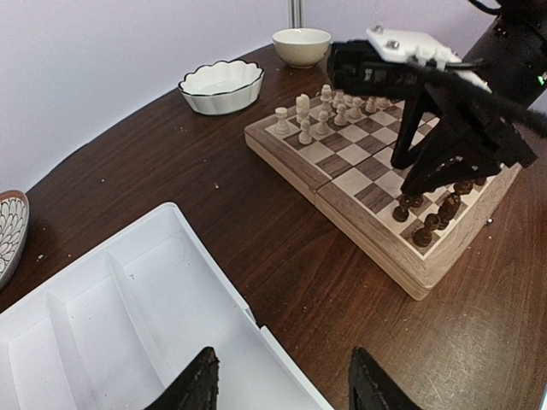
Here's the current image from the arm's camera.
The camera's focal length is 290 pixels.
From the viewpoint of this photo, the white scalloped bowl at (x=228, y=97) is 0.394 m away.
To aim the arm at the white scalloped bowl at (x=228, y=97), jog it 0.082 m left and 0.079 m up.
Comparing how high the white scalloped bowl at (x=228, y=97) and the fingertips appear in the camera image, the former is higher.
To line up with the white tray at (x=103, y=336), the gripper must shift left.
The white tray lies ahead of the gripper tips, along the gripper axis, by 0.083 m.
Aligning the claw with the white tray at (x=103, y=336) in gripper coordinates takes 0.165 m left and 0.104 m down.
